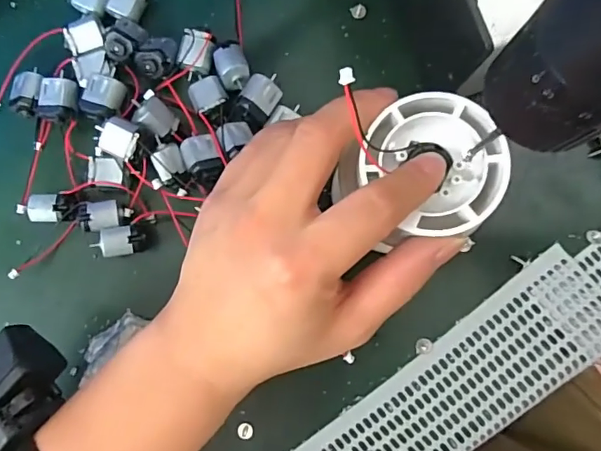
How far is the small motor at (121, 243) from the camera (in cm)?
27.3
